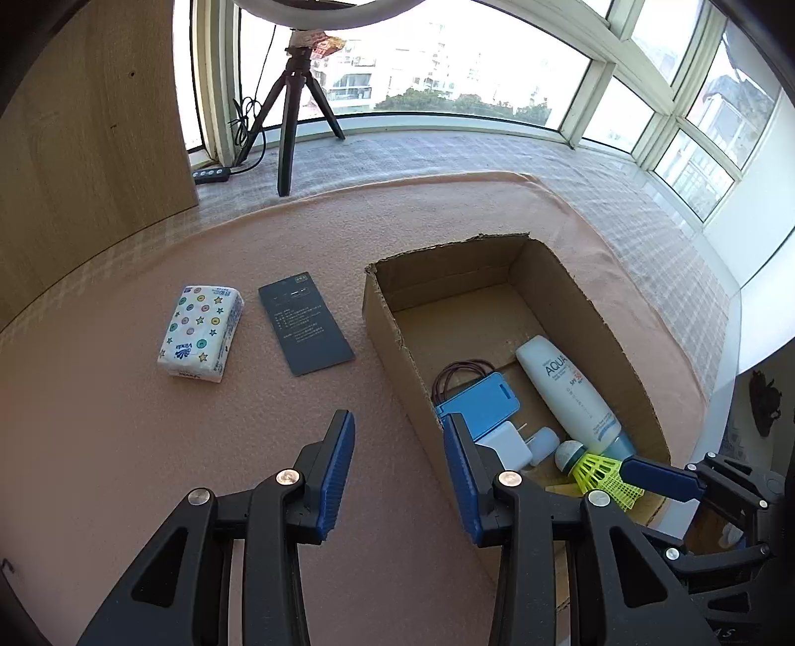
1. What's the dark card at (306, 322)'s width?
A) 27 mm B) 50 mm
B)
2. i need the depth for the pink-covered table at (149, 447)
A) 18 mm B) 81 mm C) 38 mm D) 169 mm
D)
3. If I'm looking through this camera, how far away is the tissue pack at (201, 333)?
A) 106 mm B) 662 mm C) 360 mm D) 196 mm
D)
